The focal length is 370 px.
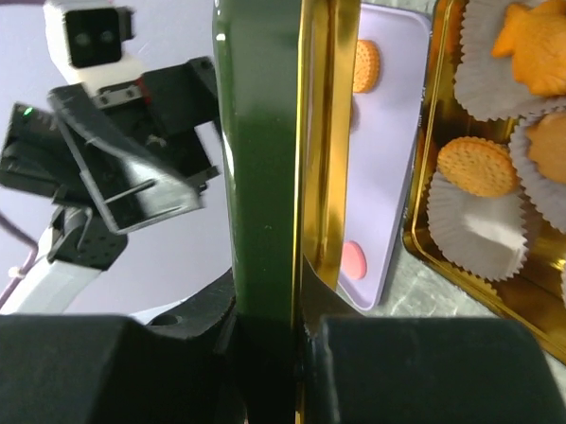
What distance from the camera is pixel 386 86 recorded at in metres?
0.328

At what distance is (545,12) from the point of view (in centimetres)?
18.1

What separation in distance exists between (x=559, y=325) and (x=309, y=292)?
0.187 metres

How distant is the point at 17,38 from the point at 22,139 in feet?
1.453

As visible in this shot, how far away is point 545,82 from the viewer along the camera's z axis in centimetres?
18.1

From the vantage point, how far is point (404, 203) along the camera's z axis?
0.336 metres

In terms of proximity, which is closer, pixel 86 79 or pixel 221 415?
pixel 221 415

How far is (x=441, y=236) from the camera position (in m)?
0.262

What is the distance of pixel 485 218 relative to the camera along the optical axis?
0.248 m

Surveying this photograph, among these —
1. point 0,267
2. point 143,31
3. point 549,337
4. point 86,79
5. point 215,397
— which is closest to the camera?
point 215,397

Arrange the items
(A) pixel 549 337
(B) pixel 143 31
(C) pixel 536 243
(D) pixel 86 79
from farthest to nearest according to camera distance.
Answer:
1. (B) pixel 143 31
2. (D) pixel 86 79
3. (C) pixel 536 243
4. (A) pixel 549 337

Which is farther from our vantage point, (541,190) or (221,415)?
(541,190)

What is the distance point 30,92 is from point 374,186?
0.606 m

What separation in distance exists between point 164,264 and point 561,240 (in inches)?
30.80

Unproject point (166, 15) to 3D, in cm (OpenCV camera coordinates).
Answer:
(-21.1, -35.4, 66.1)

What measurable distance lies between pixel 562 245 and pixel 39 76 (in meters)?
0.750

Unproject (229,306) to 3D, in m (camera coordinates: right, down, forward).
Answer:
(-0.012, 0.021, 0.085)

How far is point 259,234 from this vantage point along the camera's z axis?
7.1cm

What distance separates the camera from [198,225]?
0.851m

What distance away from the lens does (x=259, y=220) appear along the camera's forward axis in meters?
0.070

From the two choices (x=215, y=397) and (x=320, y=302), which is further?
(x=320, y=302)

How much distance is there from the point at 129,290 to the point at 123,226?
668 millimetres

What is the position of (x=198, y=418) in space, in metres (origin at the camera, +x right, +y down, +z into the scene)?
(-0.012, 0.028, 0.051)
